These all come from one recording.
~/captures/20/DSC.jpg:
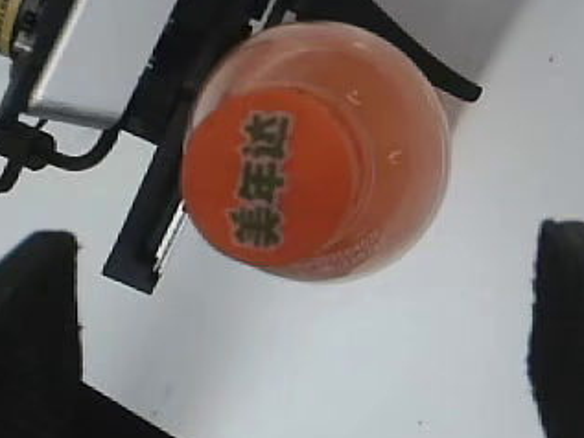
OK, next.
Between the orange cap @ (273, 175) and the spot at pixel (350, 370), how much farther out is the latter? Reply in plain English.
Something like 25.1cm.
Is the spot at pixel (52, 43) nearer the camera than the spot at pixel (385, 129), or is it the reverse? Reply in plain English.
The spot at pixel (385, 129).
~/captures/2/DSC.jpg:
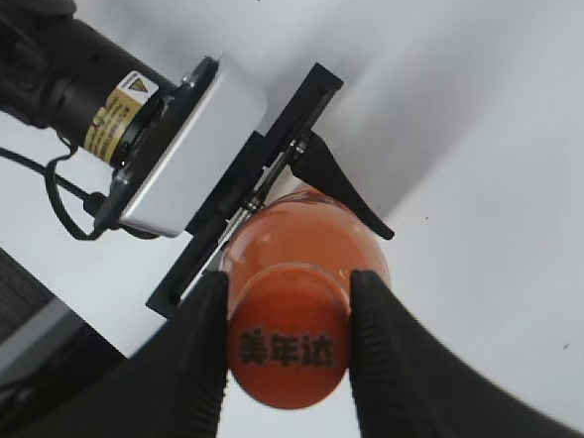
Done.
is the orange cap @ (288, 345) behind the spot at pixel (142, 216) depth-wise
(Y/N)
N
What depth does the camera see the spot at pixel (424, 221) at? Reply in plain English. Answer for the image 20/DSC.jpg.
I'd say 20.3cm.
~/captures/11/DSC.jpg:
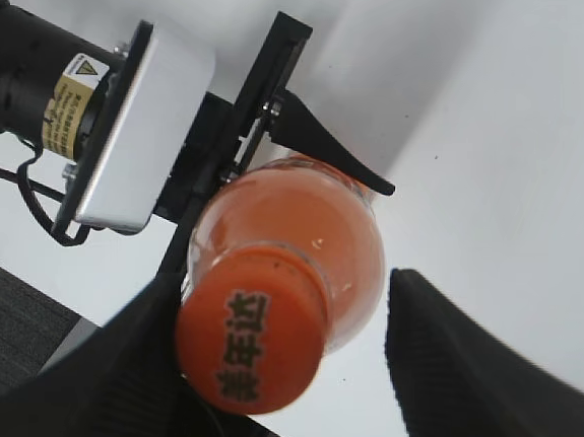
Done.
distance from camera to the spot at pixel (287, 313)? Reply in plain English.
Somewhere near 9.7cm.
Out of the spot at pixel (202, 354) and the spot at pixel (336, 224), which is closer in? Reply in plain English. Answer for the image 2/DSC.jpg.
The spot at pixel (202, 354) is in front.
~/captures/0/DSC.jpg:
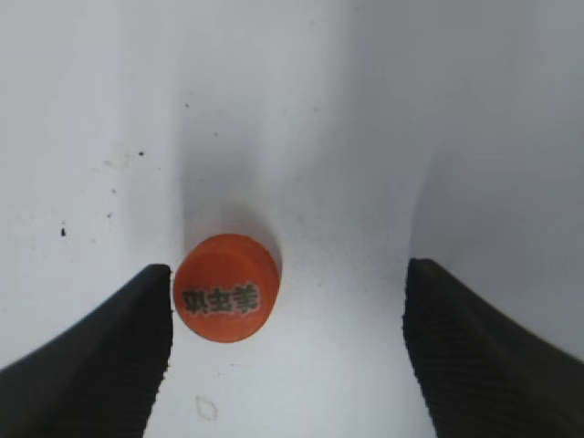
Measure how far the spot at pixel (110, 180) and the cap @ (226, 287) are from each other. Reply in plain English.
Roughly 4.7cm.
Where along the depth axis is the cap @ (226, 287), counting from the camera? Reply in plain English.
12.2cm or so.
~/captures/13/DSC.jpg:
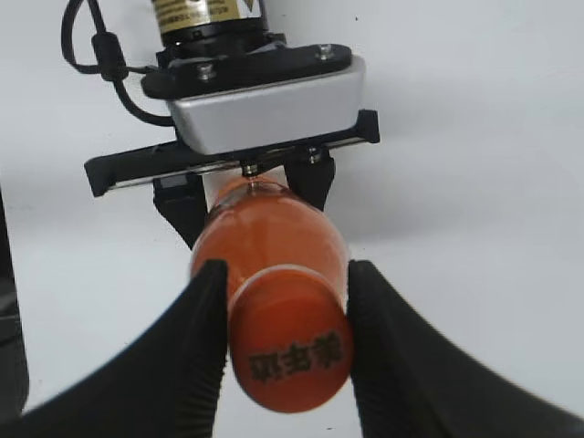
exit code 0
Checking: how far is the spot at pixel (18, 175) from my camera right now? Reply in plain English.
About 31.5cm from the camera.
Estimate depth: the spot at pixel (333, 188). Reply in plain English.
Somewhere near 34.7cm.
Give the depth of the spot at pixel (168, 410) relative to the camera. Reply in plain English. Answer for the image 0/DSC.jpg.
Roughly 15.2cm from the viewpoint.
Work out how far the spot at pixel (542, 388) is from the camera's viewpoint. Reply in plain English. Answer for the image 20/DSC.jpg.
Looks like 11.8cm.
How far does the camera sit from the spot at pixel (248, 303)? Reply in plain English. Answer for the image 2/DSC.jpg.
Close to 11.3cm.
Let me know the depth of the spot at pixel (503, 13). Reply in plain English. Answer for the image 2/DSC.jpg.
It's 32.3cm away.
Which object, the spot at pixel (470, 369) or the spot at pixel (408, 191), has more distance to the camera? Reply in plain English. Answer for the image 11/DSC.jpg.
The spot at pixel (408, 191) is further away.
